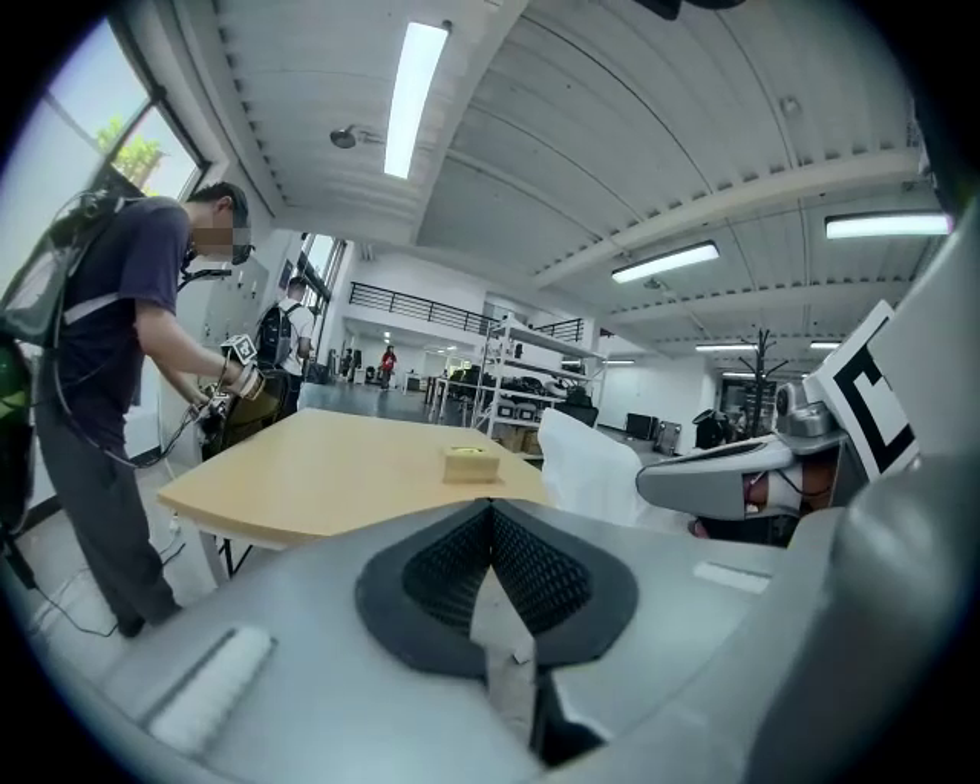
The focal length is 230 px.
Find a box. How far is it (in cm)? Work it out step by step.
Location: (467, 464)
Endpoints: (444, 465), (498, 465)
Size in the image = 498 - 444 = 54 px
True size ≈ 15.5 cm
Depth = focal length × true size / size in the image = 230 × 15.5 / 54 = 66.0 cm
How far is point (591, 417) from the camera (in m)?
2.644
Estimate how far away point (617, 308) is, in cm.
381.1
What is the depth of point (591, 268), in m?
2.814
